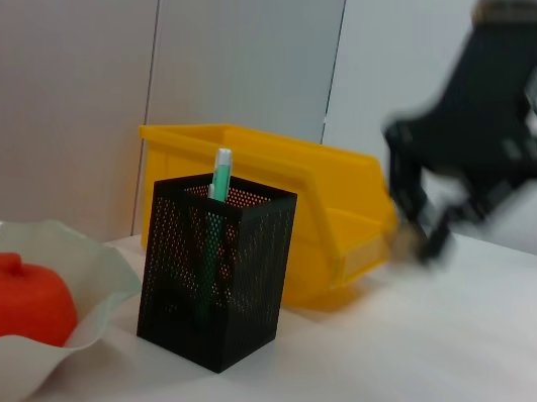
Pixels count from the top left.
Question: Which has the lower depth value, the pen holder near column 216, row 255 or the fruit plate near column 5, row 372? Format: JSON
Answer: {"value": "fruit plate"}

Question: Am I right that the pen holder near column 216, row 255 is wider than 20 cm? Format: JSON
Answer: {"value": false}

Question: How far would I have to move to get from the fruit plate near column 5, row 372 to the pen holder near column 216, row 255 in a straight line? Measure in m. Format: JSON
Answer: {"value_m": 0.134}

